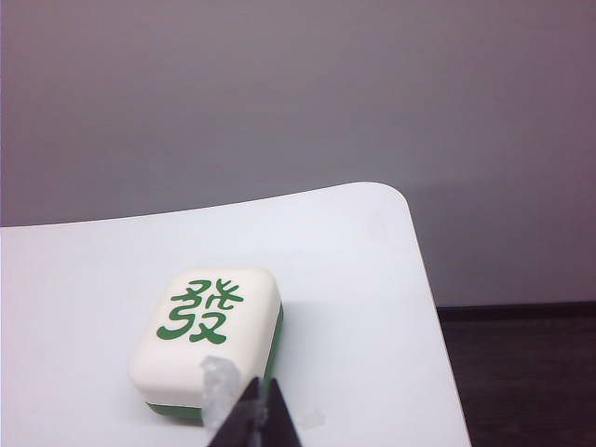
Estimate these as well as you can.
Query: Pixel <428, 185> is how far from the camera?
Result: 848mm.
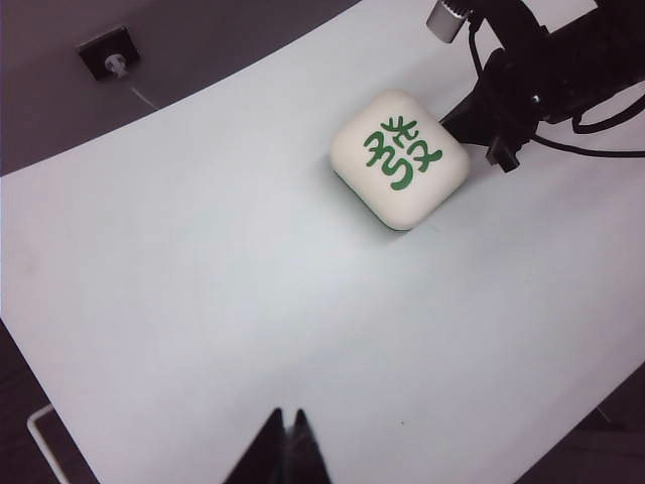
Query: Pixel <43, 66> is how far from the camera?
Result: 709mm.
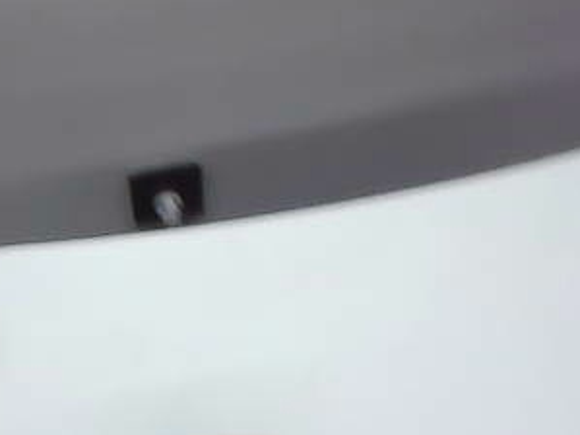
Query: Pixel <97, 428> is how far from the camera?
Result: 482mm.
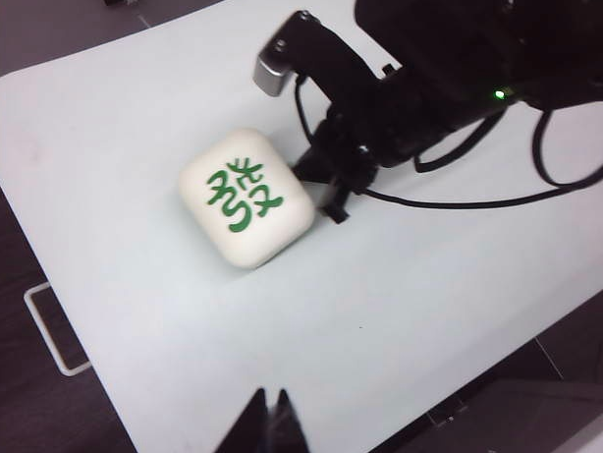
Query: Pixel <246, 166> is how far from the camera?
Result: 352mm.
